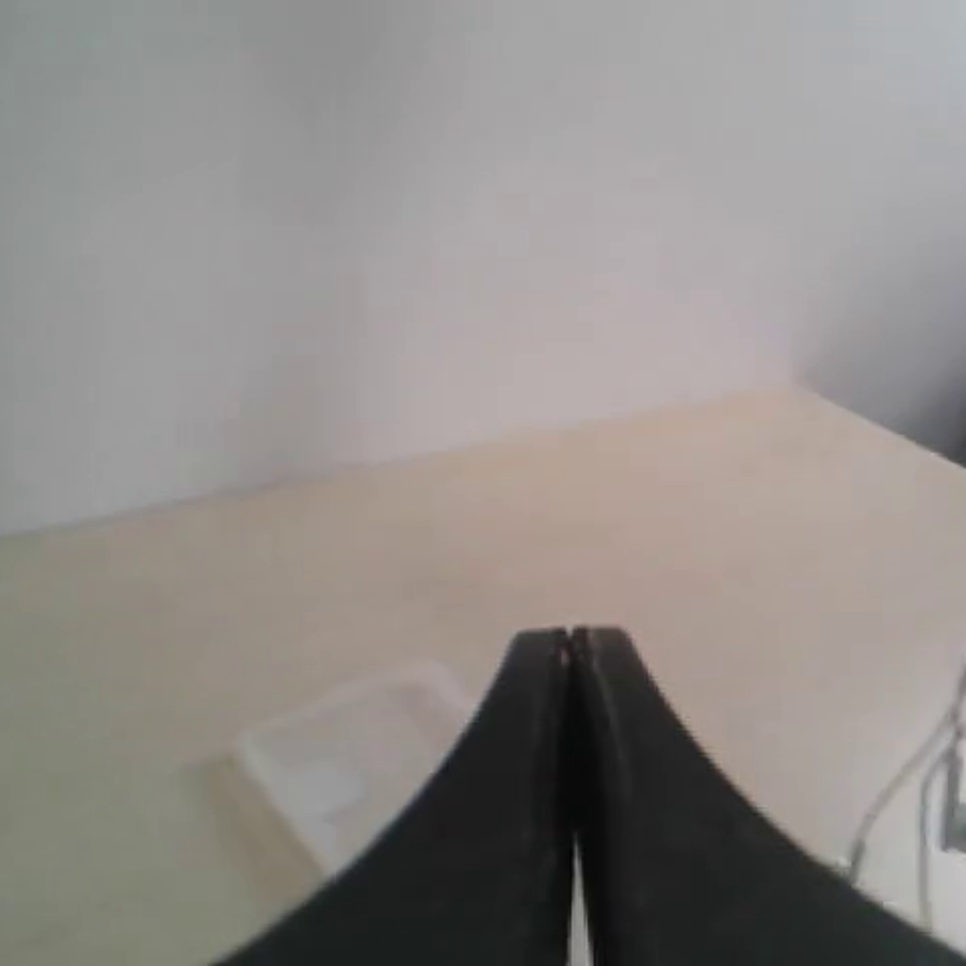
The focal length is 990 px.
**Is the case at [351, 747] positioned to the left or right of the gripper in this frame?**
left

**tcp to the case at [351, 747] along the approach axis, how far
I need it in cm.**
31.1

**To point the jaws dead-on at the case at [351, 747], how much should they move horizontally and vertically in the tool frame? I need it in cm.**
10.5 left; 24.7 down

